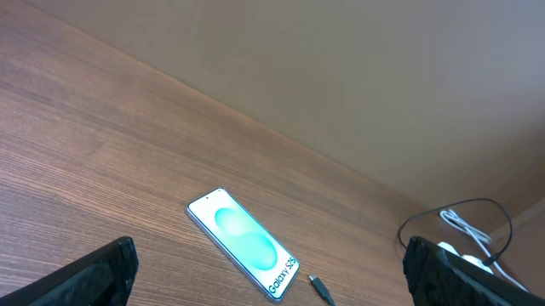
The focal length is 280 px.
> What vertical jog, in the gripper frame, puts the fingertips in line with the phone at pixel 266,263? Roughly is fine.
The TCP, moving up or down in the gripper's frame to center on the phone at pixel 266,263, needs to go 7 in down.
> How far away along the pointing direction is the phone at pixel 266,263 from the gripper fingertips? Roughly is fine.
Along where the gripper points, the separation between its tips and the phone at pixel 266,263 is 6 in.
